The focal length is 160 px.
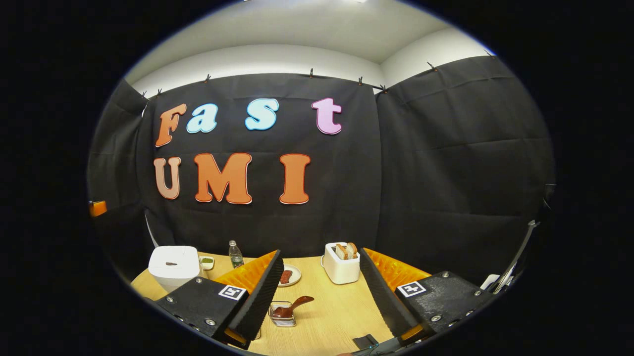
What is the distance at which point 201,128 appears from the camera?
704 mm

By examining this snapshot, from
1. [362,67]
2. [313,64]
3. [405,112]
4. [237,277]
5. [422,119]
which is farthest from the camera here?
[362,67]

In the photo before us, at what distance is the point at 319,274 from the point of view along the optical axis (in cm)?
63.4

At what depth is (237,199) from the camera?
778 millimetres

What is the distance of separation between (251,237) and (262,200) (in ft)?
0.870

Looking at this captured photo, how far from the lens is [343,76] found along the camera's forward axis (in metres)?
1.054

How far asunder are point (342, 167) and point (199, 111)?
0.999 metres

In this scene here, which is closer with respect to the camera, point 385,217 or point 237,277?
point 237,277

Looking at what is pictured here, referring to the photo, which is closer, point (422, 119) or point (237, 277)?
point (237, 277)

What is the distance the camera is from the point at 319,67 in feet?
3.169

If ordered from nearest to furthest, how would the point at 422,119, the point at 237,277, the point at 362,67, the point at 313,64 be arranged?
the point at 237,277
the point at 422,119
the point at 313,64
the point at 362,67

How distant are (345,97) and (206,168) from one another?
1.013 meters

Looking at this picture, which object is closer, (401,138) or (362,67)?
(401,138)

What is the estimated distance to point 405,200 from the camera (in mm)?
762

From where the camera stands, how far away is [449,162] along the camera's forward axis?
53.8 cm

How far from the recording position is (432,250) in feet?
1.764

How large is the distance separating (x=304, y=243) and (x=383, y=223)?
1.634 ft

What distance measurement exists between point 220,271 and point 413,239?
3.308ft

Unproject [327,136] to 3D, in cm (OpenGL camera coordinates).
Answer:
(5.9, 30.5, -89.0)

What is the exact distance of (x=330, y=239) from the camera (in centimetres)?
90.7

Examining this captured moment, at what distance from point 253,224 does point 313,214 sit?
0.350m

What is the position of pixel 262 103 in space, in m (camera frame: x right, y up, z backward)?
(-0.329, 0.531, -0.793)

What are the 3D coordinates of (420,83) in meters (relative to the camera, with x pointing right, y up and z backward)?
(0.633, 0.688, -0.629)
